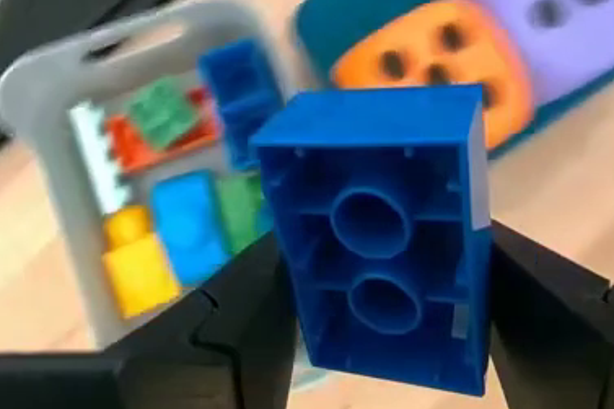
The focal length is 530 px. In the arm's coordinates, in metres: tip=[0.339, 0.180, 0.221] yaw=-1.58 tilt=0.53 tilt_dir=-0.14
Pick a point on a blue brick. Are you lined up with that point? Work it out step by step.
Blue brick: at (373, 238)
Where the gripper would land: (378, 237)
Gap right in the picture: about -0.005 m
Gap up in the picture: about 0.000 m
Picture right, in the arm's axes = (cos(yaw), sin(yaw)) = (cos(-1.58), sin(-1.58)) = (-0.009, -1.000)
Picture up, in the arm's axes = (-sin(yaw), cos(yaw)) = (1.000, -0.009)
Move = gap right * picture right + gap up * picture up = -0.005 * (-0.009, -1.000) + 0.000 * (1.000, -0.009) = (0.000, 0.005) m
Target = tip + move = (0.339, 0.180) + (0.000, 0.005) = (0.339, 0.185) m
Distance to move = sqrt(0.000^2 + 0.005^2) = 0.005 m
Lined up (within 0.02 m)? 0.005 < 0.02, so yes
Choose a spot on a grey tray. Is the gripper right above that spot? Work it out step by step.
Grey tray: at (49, 114)
Where the gripper would land: (378, 237)
Gap right in the picture: about -0.148 m
Gap up in the picture: about 0.065 m
Picture right, in the arm's axes = (cos(yaw), sin(yaw)) = (cos(-1.58), sin(-1.58)) = (-0.009, -1.000)
Picture up, in the arm's axes = (-sin(yaw), cos(yaw)) = (1.000, -0.009)
Move = gap right * picture right + gap up * picture up = -0.148 * (-0.009, -1.000) + 0.065 * (1.000, -0.009) = (0.066, 0.147) m
Target = tip + move = (0.339, 0.180) + (0.066, 0.147) = (0.405, 0.327) m
Distance to move = sqrt(0.066^2 + 0.147^2) = 0.161 m
Lined up (within 0.02 m)? 0.161 >= 0.02, so no
